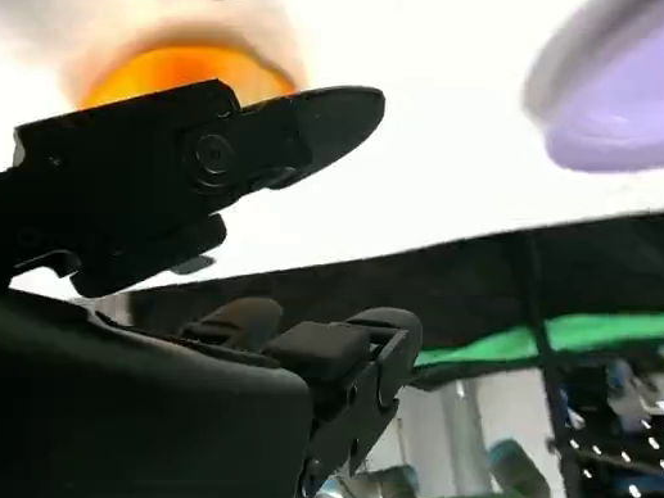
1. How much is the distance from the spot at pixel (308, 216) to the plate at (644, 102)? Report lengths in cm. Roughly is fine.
26 centimetres
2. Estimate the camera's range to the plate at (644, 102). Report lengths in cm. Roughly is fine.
28 centimetres
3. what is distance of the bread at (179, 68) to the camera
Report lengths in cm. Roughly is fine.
21 centimetres
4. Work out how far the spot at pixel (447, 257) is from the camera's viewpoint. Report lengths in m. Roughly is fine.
0.88 metres
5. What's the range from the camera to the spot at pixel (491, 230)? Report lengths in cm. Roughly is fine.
54 centimetres
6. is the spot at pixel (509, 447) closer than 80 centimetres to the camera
No
